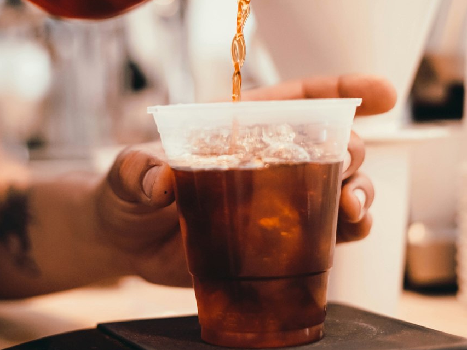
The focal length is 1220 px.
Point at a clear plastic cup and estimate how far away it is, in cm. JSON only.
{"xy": [258, 212], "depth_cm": 52.6}
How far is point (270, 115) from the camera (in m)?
0.529
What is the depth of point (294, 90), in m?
0.711
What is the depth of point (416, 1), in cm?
71.0
